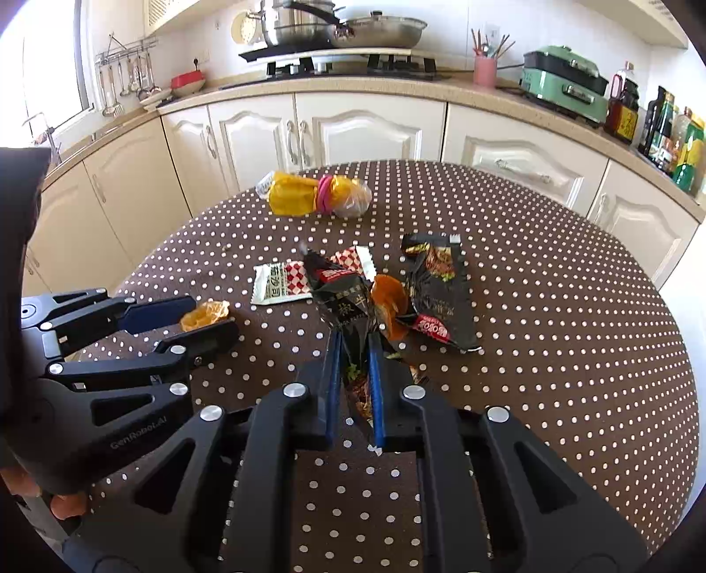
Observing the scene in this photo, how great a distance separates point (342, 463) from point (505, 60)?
115.7 cm

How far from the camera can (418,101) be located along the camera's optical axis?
51.2 cm

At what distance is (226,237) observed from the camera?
0.717 feet

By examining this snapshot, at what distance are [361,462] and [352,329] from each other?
64 millimetres

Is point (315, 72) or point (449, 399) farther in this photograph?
point (315, 72)

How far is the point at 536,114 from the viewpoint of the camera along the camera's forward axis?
402 millimetres

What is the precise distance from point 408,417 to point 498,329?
10.9 cm

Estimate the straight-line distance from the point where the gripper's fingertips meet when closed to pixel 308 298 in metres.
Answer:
0.056

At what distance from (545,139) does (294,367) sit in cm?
62.8

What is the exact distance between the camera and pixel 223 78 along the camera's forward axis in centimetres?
122.5

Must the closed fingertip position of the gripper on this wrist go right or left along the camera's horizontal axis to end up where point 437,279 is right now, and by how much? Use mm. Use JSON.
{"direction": "right", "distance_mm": 52}

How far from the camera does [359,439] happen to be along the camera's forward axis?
0.109 m

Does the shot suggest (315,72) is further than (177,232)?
Yes

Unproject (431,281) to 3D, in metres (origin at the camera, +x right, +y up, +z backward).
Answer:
(0.048, -0.007, -0.166)

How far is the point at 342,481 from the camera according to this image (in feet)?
0.309

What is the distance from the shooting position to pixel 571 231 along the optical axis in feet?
0.734

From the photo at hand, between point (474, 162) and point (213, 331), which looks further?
point (474, 162)

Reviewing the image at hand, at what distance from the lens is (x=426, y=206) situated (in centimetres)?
24.7

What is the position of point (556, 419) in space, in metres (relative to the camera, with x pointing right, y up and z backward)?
(0.111, -0.082, -0.102)

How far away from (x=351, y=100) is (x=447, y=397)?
0.665 m

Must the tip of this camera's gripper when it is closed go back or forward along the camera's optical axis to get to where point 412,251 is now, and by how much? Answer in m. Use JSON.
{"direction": "forward", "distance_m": 0.044}

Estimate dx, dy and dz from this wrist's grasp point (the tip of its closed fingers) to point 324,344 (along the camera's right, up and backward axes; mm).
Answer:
(-18, -5, -19)

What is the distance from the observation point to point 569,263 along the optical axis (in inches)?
7.43

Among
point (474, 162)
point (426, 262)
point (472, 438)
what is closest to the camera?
point (472, 438)

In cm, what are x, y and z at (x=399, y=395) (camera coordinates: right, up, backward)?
(1.4, -3.8, -7.8)

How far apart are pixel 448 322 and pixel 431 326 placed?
13 millimetres

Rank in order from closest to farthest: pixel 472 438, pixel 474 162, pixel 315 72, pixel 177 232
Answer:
pixel 472 438 < pixel 177 232 < pixel 474 162 < pixel 315 72
